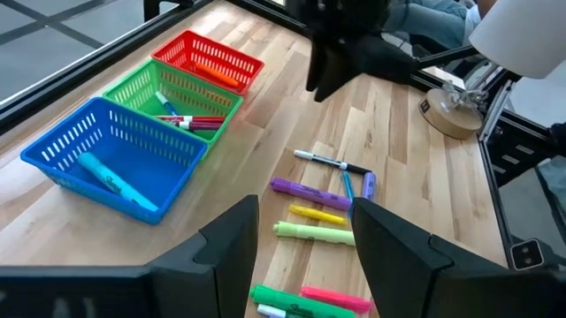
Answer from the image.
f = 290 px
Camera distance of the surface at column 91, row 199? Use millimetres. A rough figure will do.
about 327 mm
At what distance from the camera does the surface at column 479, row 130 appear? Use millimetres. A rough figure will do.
about 688 mm
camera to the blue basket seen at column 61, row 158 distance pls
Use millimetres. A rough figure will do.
about 325 mm
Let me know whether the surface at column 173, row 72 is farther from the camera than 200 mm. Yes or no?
yes
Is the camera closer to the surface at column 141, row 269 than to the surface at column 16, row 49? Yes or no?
yes
